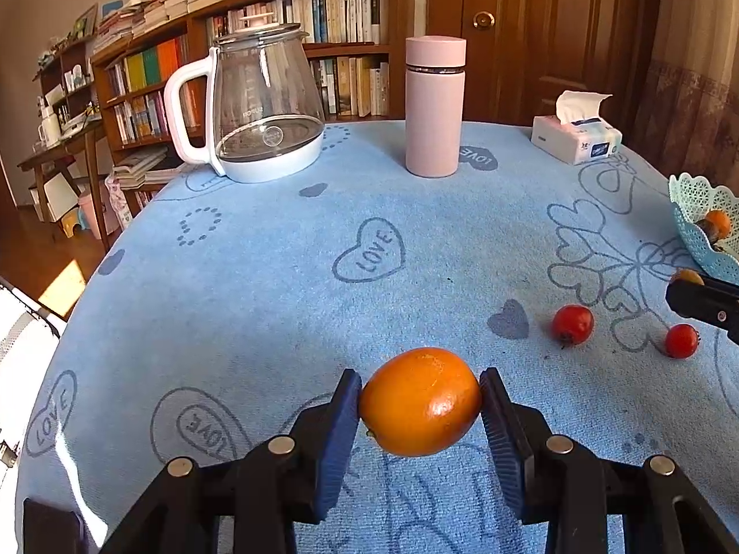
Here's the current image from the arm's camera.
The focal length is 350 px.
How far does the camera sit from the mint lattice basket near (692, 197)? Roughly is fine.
Around 36 centimeters.
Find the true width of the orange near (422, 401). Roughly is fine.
That'd be about 4 centimeters.
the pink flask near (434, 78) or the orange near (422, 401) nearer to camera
That would be the orange.
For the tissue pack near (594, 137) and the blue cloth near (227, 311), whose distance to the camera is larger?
It would be the tissue pack.
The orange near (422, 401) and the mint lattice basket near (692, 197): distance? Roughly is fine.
That's roughly 47 centimeters.
